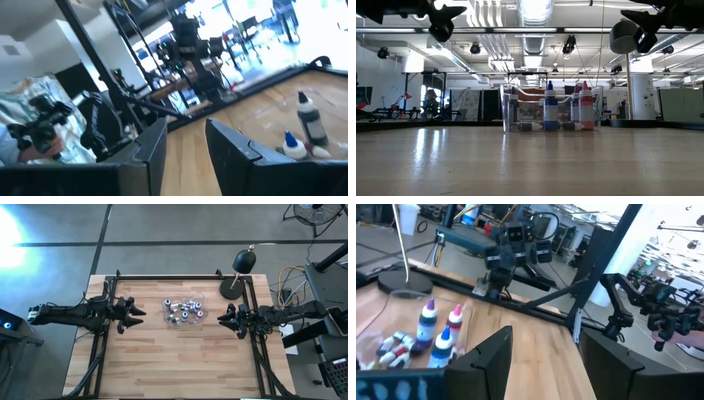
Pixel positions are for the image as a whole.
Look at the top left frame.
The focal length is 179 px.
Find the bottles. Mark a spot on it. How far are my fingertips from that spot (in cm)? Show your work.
Where the fingertips would meet: at (190, 127), depth ≈ 10.9 cm
Bottles: at (304, 122), depth ≈ 34.6 cm
Forward = object depth - fingertip depth = 34.6 - 10.9 = 23.7 cm
Right of the fingertips ≈ 24.8 cm
Down from the fingertips ≈ 3.1 cm
Straight-line distance = √(forward² + right² + down²) = √(23.7² + 24.8² + 3.1²) = 34.4 cm
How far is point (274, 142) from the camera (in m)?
0.423
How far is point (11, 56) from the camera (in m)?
3.052
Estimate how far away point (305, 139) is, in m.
0.384
